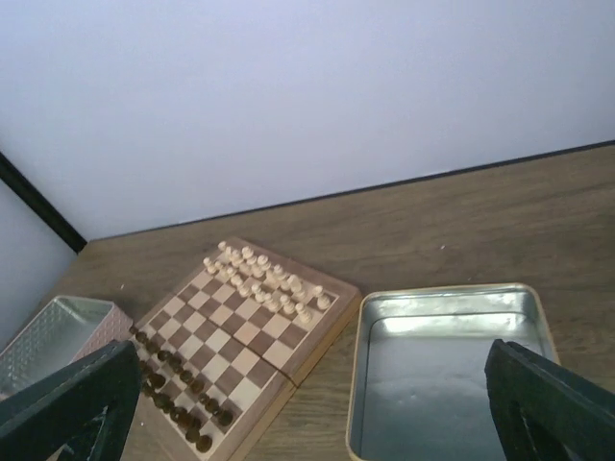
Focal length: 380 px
Please tell me whether the spot at (193, 99) or the spot at (577, 303) is farther from the camera. My answer is the spot at (193, 99).
Who's closer to the camera, the spot at (449, 39) or the spot at (76, 444)? The spot at (76, 444) is closer to the camera.
Estimate the distance between the camera and the spot at (242, 201). I need it in inches. It's about 31 inches away.
Distance of the spot at (542, 402) from the lens, in inches? Looks like 3 inches.
Could you estimate how far the spot at (280, 390) is from the camera, in inches? I'd estimate 17 inches.
